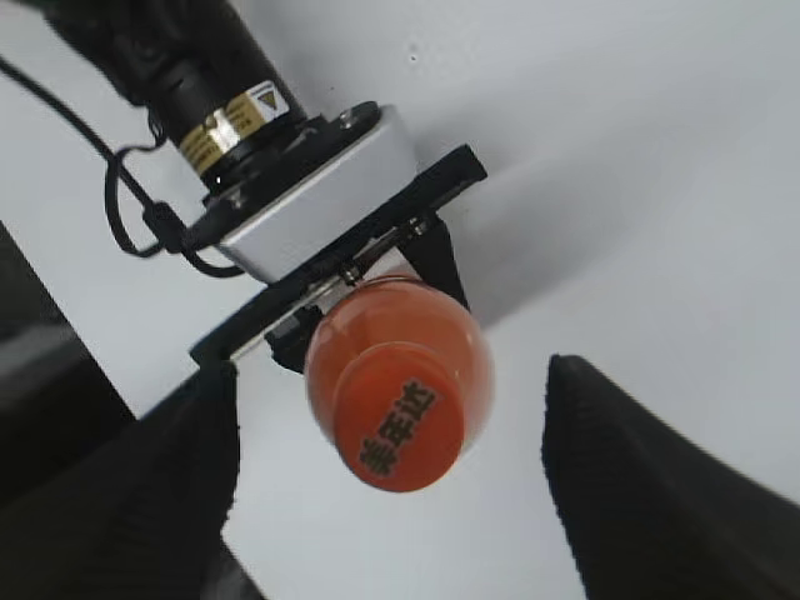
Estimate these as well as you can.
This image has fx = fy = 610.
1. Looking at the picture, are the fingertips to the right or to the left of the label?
Right
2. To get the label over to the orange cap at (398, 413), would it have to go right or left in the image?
Right
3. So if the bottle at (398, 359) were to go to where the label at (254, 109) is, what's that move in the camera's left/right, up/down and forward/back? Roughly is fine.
2 inches left, then 4 inches up, then 5 inches forward
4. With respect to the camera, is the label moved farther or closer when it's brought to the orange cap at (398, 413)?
Closer
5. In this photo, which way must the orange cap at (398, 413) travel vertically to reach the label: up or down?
Up
